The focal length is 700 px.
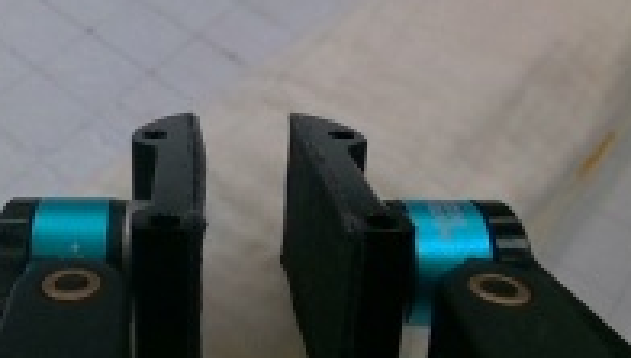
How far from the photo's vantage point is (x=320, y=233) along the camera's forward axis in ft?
0.303

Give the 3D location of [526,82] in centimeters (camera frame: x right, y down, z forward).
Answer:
(5.1, -2.4, 18.7)

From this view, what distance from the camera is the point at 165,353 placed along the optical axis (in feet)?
0.259

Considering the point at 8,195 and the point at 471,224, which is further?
the point at 8,195

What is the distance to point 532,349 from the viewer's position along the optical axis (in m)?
0.066

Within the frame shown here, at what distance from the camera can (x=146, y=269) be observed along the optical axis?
0.248 feet

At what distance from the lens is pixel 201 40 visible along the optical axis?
19.2cm

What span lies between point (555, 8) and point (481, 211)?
0.439ft

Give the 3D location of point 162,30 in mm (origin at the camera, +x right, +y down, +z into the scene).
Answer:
(-43, -42, 192)

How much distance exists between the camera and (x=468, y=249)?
84mm

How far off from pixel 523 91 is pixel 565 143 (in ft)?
0.052

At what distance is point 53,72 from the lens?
17.6cm

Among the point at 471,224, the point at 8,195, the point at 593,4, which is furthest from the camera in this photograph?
the point at 593,4

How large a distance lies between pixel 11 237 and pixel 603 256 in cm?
13.9

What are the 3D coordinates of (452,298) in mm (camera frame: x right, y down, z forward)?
(13, 11, 73)

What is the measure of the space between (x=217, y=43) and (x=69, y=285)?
13.4 centimetres

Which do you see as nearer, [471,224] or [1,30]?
[471,224]

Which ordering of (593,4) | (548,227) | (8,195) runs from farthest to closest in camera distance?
1. (593,4)
2. (548,227)
3. (8,195)

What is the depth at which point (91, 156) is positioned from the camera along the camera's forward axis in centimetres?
16.3

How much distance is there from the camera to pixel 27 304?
63 millimetres

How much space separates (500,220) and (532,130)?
0.333 feet

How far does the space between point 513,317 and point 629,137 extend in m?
0.144
